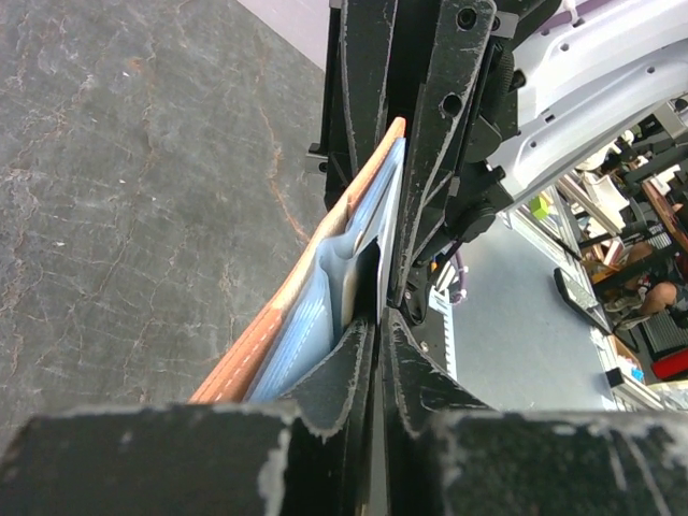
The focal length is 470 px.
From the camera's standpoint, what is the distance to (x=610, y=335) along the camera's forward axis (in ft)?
2.738

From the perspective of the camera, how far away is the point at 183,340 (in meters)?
0.314

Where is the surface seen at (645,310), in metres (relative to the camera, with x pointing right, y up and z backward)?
(2.156, -0.372, -3.130)

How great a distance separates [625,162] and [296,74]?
110.6cm

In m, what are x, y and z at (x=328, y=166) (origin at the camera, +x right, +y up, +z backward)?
(-0.007, 0.045, -0.230)

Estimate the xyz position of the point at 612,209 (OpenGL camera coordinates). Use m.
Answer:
(0.816, 0.149, -1.344)

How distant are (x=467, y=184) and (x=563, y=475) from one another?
429 mm

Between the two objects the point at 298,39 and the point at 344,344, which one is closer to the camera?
the point at 344,344

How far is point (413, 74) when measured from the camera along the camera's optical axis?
19.7cm

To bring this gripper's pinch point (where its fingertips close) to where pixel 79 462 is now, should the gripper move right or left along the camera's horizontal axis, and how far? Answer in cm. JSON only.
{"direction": "left", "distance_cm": 2.9}

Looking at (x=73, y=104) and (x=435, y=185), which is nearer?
(x=435, y=185)

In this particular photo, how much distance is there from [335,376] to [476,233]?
1.351 feet

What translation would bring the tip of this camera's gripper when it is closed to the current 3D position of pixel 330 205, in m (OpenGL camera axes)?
(-0.017, 0.044, -0.080)

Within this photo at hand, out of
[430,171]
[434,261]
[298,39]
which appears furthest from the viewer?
[298,39]

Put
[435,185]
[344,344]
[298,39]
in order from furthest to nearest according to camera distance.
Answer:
[298,39], [435,185], [344,344]

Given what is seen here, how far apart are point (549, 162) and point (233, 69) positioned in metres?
0.354

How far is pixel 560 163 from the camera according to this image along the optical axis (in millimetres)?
425

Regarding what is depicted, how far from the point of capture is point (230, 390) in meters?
0.088

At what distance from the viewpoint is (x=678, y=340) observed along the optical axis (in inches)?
136.60

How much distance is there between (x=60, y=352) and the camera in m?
0.266

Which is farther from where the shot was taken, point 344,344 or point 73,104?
point 73,104

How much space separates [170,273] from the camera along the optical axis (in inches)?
13.21

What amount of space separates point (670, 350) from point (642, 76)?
403.7cm

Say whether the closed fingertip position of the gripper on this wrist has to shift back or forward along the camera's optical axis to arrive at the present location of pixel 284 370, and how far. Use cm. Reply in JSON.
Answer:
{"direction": "back", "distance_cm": 5.2}

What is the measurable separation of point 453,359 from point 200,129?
1.113ft

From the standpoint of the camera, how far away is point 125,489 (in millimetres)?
31

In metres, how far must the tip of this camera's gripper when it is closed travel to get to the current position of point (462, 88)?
0.099
